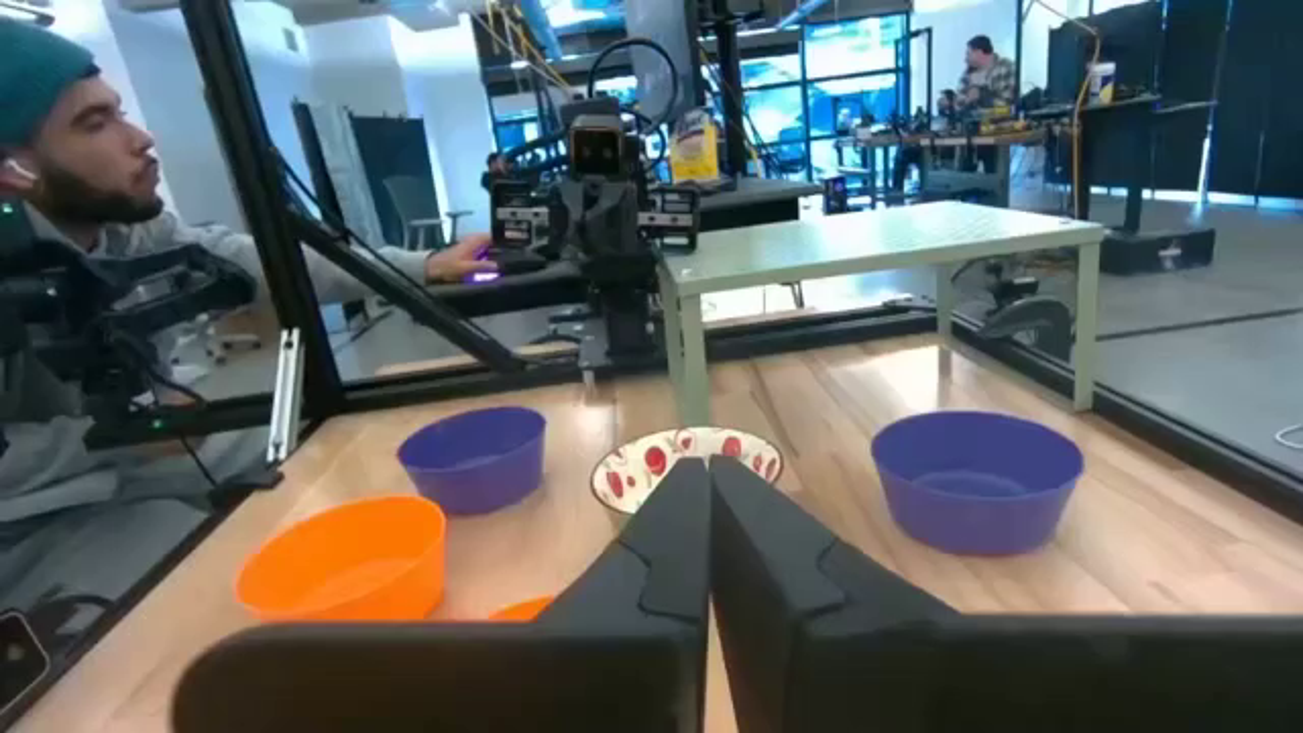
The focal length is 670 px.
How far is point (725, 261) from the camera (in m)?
0.532
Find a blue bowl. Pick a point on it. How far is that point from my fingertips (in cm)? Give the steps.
Where the fingertips would meet: pixel (710, 484), depth ≈ 10.9 cm
Blue bowl: pixel (463, 444), depth ≈ 56.2 cm
Forward = object depth − fingertip depth = 56.2 − 10.9 = 45.3 cm
Right of the fingertips ≈ -16.5 cm
Down from the fingertips ≈ 4.4 cm
Straight-line distance = √(forward² + right² + down²) = √(45.3² + (-16.5)² + 4.4²) = 48.4 cm
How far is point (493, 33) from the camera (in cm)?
421.6
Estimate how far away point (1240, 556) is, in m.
0.354
